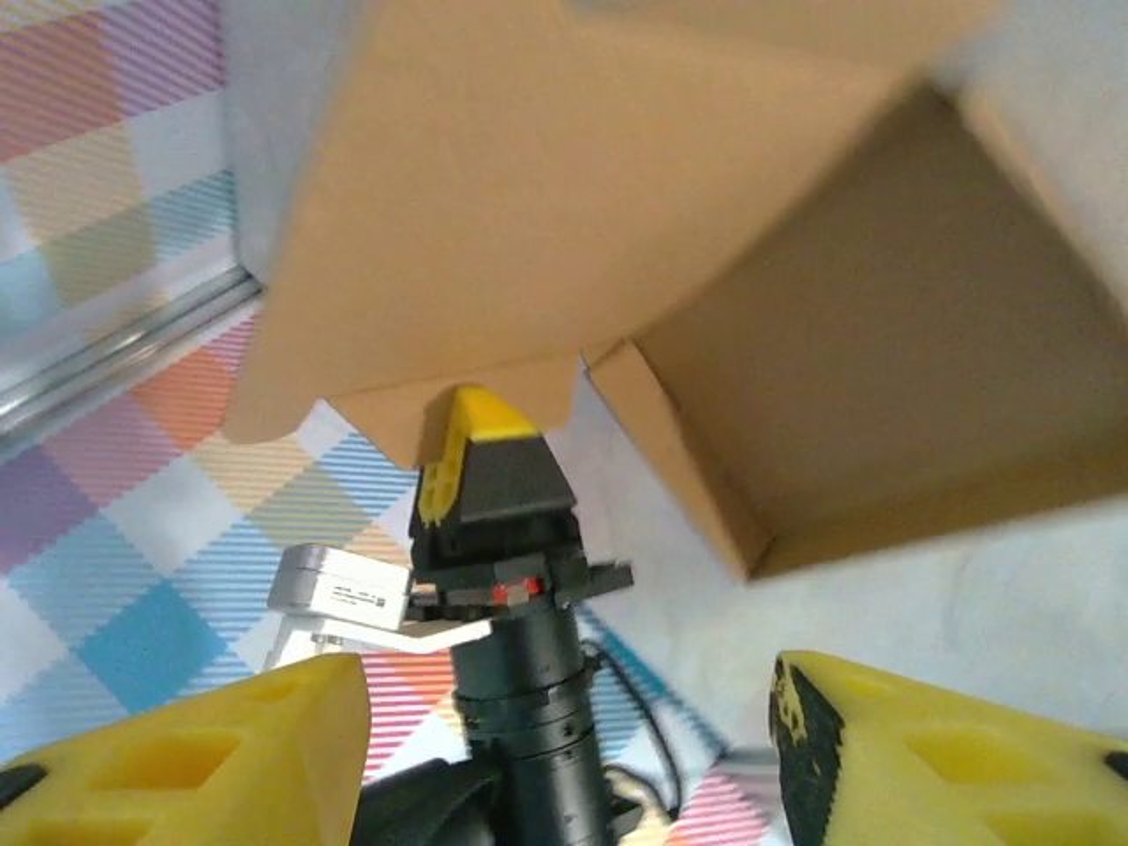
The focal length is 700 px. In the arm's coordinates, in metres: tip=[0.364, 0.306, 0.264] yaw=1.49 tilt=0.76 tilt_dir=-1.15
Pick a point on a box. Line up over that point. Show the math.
Box: pixel (582, 192)
Spot straight below the gripper: (1045, 108)
Error right in the picture ~ -0.095 m
Error up in the picture ~ -0.009 m
Picture right, in the arm's axes = (cos(yaw), sin(yaw)) = (cos(1.49), sin(1.49)) = (0.081, 0.997)
Picture up, in the arm's axes = (-sin(yaw), cos(yaw)) = (-0.997, 0.081)
Move = error right * picture right + error up * picture up = -0.095 * (0.081, 0.997) + (-0.009) * (-0.997, 0.081) = (0.001, -0.095) m
Goal = tip + move = (0.364, 0.306) + (0.001, -0.095) = (0.365, 0.211) m
Length of the move = sqrt(0.001**2 + (-0.095)**2) = 0.095 m
Lined up before moving (within 0.02 m)? 0.095 >= 0.02, so no
